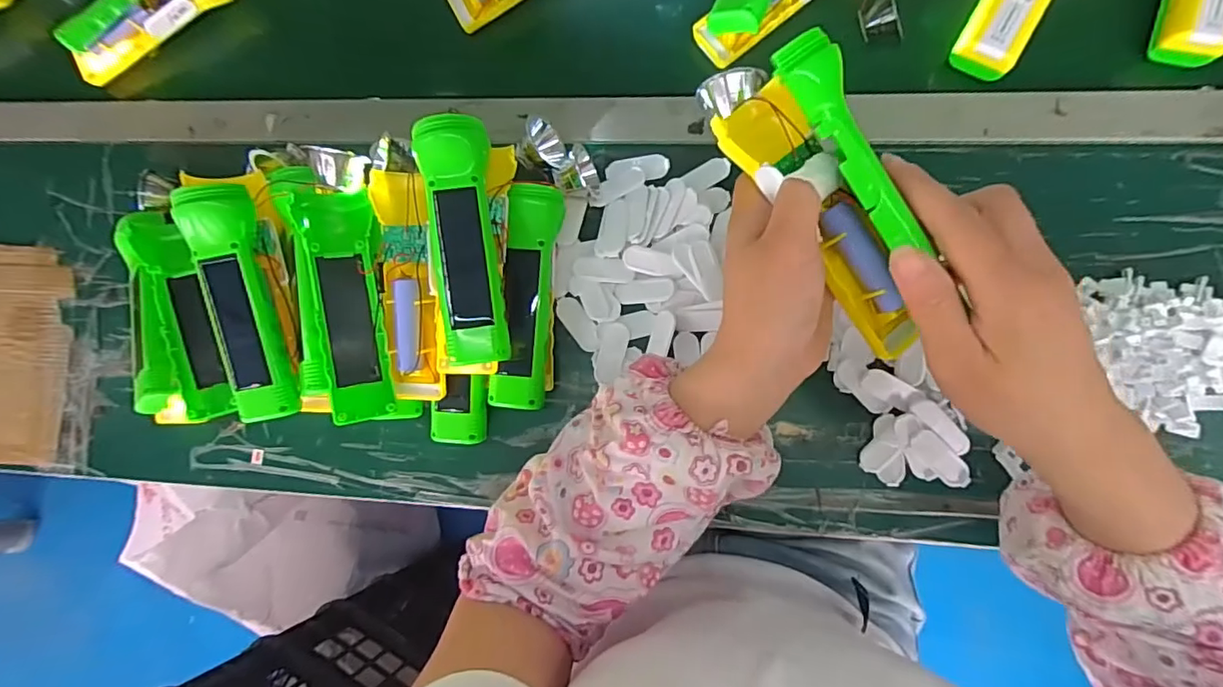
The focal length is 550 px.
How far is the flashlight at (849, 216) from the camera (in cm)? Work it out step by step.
Endpoints: (751, 68), (890, 360)
Real span ≈ 16.7 cm
Span in pixels = √((890 - 751)² + (360 - 68)²) = 323 px
Depth = focal length · real span / span in pixels = 550 · 16.7 / 323 = 28.4 cm
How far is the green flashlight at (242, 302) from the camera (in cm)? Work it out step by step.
Endpoints: (204, 183), (282, 417)
Real span ≈ 17.2 cm
Span in pixels = √((282 - 204)² + (417 - 183)²) = 247 px
Depth = focal length · real span / span in pixels = 550 · 17.2 / 247 = 38.3 cm
